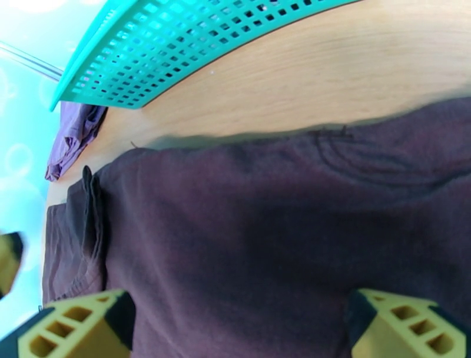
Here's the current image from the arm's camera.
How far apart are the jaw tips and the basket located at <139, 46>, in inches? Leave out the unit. 7.2
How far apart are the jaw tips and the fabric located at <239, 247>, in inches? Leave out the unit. 1.6
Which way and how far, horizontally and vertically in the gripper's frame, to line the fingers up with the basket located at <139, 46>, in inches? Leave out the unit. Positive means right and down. -3.1, -4.2
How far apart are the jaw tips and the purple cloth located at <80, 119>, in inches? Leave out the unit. 13.8
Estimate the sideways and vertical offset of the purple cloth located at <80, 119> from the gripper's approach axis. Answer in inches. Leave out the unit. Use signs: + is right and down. -9.5, -1.4
